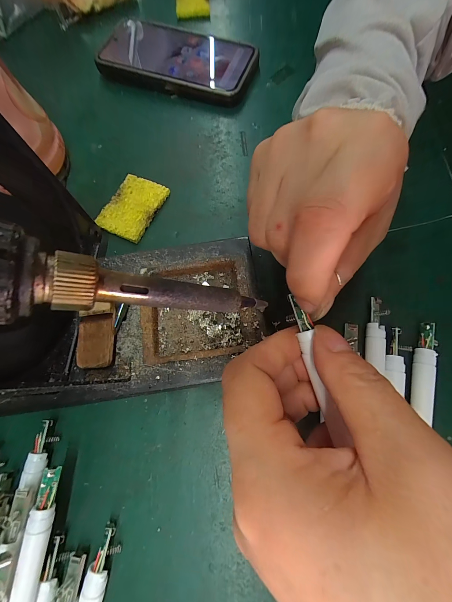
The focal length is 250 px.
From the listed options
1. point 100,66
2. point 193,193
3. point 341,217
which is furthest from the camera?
point 100,66

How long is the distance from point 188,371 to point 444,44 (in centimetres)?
32.0

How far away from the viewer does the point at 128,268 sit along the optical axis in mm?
183

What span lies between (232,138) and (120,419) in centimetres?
24.9

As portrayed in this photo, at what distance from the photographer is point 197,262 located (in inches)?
7.10

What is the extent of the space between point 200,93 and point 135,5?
187 mm

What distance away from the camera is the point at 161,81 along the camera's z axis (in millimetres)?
241

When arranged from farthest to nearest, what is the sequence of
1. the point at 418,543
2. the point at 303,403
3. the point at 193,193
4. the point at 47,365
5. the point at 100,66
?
the point at 100,66 > the point at 193,193 > the point at 47,365 > the point at 303,403 > the point at 418,543

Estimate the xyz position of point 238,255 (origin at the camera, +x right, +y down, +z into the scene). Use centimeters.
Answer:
(0.9, -3.3, 18.1)

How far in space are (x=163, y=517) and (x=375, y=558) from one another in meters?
0.13

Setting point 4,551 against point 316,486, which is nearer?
point 316,486

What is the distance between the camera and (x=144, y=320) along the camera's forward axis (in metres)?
0.17

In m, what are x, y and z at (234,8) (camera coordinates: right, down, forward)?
(0.009, -0.333, 0.282)

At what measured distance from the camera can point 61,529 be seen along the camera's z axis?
142mm

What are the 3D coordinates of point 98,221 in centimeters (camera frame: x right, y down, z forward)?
(-10.4, -6.5, 20.3)

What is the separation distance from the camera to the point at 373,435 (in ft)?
0.24

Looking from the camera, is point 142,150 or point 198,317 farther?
point 142,150

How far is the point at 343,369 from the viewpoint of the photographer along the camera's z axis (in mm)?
91

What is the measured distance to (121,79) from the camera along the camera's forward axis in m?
0.25

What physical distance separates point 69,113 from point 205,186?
17.1cm

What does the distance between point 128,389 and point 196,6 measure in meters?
0.40

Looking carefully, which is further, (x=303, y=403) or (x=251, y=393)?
(x=303, y=403)

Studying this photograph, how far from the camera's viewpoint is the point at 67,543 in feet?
0.47
